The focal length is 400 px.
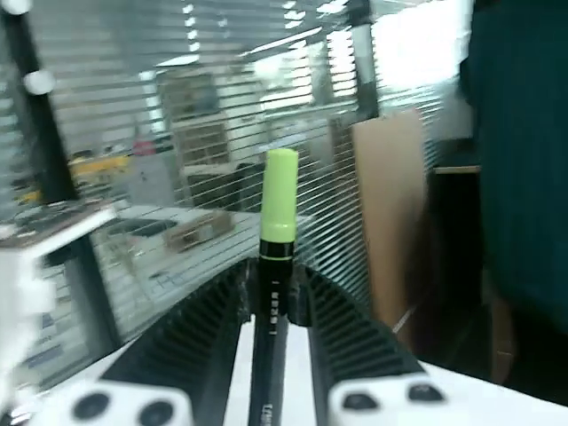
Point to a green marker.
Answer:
[280, 191]

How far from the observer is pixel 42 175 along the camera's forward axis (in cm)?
62.6

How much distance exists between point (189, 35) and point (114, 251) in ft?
1.505

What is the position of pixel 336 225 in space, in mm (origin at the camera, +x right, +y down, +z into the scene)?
(128, 37, 1189)

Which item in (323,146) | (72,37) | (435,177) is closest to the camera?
(72,37)

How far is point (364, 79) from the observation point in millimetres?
1253

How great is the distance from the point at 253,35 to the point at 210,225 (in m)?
0.456

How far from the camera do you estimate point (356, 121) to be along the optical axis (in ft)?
4.069

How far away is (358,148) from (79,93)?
78.3cm

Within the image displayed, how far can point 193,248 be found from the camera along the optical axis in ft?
2.833

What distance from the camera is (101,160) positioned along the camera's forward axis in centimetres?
70.9

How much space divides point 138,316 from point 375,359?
788 millimetres

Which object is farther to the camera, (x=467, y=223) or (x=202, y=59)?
(x=467, y=223)

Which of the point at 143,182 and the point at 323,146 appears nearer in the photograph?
the point at 143,182

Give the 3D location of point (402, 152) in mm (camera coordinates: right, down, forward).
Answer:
(383, -215, 1410)

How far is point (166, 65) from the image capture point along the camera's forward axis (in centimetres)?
79.2

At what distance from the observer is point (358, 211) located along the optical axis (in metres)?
1.257

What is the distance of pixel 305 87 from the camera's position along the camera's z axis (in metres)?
1.073
